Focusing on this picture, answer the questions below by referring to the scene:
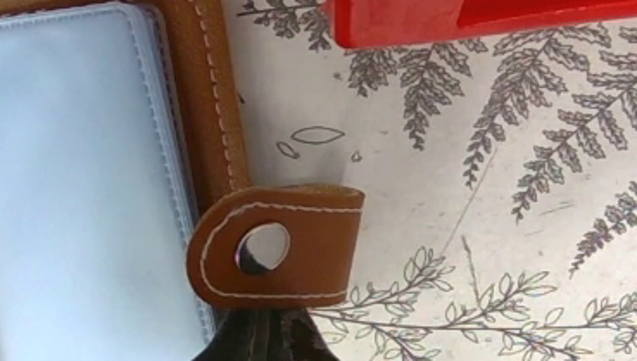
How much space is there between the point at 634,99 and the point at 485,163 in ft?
0.092

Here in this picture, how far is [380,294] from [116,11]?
0.077m

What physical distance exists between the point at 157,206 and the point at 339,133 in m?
0.035

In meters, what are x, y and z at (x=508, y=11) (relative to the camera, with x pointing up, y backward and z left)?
(0.021, -0.094, -0.023)

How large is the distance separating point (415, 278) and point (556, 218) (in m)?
0.030

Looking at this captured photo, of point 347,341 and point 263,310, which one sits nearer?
point 263,310

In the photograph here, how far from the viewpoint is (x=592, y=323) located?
0.160 meters

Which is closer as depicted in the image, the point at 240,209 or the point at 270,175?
the point at 240,209

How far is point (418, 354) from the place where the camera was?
0.161 metres

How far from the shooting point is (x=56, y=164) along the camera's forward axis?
12.8 centimetres

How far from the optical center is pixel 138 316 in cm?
14.2

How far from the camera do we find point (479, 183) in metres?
0.143

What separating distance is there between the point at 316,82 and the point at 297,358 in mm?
52

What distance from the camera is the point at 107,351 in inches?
5.74

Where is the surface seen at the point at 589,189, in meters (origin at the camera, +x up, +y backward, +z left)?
(-0.002, -0.145, -0.051)

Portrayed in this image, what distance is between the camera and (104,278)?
138 mm

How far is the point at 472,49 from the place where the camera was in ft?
0.432

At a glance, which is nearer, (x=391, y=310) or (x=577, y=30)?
(x=577, y=30)

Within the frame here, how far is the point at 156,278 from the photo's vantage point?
13.8cm

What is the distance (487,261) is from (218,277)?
0.059 metres

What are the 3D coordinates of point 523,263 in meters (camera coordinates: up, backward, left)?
(-0.017, -0.152, -0.041)
